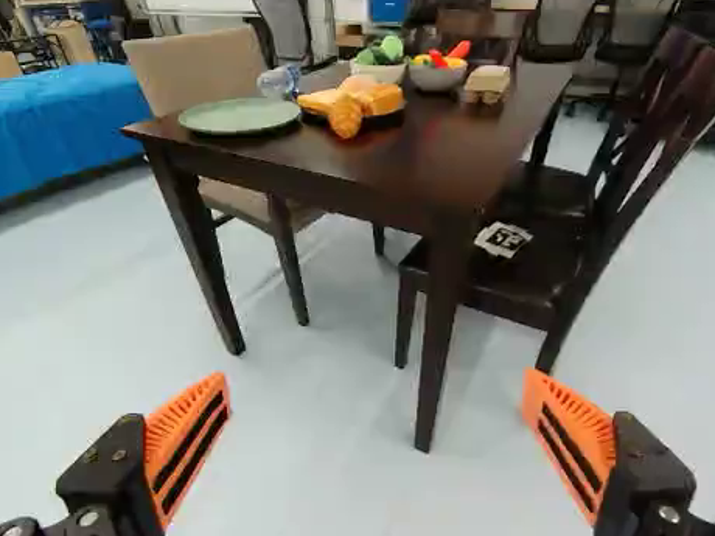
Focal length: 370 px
how far away is the spot at pixel (527, 341) from the camera in this shot
Report lengths in mm. 1249
how far away is the dark plate located at (394, 118) from the camera in this shot
Report lengths in mm. 838
how far away is the dining table located at (409, 168) from the camera in this shot
Report lengths in mm. 612
how far away is the croissant located at (345, 118) from the camera in this shot
Report lengths in mm. 716
how far away is the spot at pixel (111, 396) from the camera in this shot
Report lengths in mm. 1119
